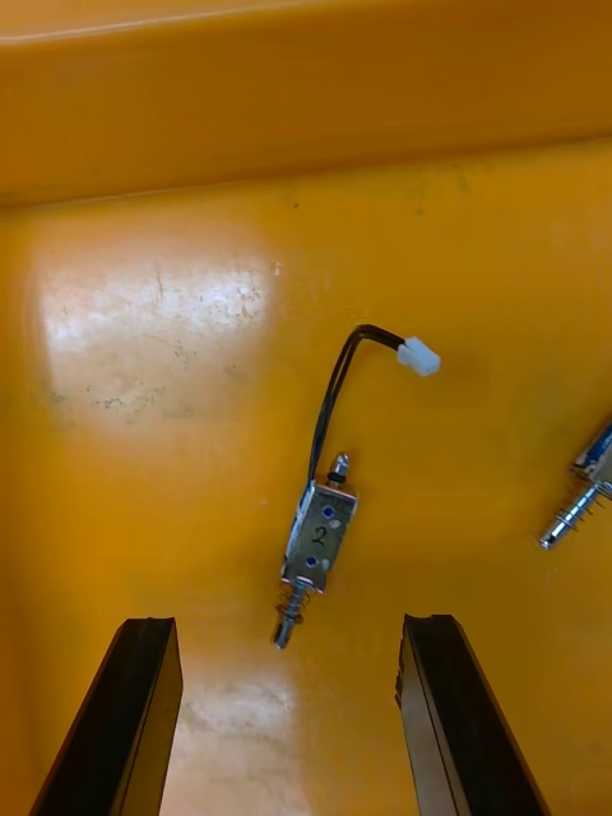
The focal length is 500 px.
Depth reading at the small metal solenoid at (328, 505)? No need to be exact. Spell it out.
fifteen centimetres

